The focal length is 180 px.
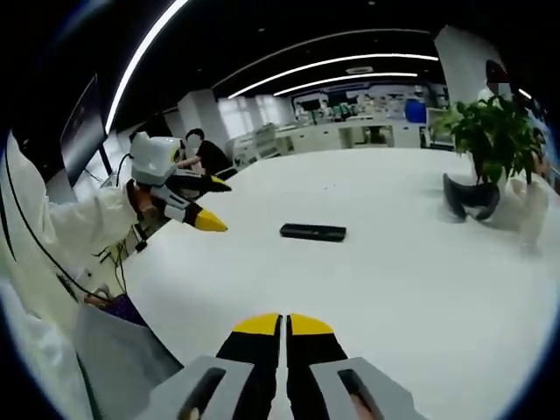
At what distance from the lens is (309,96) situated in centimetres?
418.5

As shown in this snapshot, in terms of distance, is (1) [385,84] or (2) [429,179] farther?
(1) [385,84]

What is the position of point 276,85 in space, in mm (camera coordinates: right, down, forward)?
(-132, -3931, 4120)

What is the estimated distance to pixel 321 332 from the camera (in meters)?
0.08

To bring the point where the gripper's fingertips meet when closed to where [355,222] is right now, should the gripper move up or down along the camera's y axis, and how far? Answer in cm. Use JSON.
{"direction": "up", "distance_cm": 5.9}

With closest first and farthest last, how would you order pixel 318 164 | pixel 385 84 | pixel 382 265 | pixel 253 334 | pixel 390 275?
pixel 253 334, pixel 390 275, pixel 382 265, pixel 318 164, pixel 385 84

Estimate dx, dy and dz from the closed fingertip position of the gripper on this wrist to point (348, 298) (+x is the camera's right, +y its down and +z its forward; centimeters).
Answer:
(8.9, 5.6, 11.9)

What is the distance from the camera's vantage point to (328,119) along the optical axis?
4078 millimetres

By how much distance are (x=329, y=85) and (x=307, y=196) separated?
5055 mm

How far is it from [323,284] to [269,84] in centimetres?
555.2

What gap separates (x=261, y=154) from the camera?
2.41 meters

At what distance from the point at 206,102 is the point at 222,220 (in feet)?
12.35

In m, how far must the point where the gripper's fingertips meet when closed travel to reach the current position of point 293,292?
0.17

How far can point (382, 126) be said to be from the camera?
86.26 inches

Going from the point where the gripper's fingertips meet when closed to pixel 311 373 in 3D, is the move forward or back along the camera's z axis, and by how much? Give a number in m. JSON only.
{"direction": "back", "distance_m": 0.080}

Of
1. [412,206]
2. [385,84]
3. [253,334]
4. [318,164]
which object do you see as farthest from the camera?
[385,84]

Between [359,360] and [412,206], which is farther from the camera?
[412,206]

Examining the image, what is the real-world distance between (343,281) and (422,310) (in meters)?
0.14

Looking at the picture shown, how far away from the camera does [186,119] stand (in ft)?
10.02

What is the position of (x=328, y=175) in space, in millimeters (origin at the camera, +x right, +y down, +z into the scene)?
(180, -188, 674)

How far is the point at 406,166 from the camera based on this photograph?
1.892 ft

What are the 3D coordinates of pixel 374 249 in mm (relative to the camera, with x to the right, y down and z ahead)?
(173, 47, 310)

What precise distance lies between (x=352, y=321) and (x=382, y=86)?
208.06 inches

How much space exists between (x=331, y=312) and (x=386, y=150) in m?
0.89

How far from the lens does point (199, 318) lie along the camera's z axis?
280 millimetres

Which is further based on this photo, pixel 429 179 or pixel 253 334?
pixel 429 179

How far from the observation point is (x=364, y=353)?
0.17 m
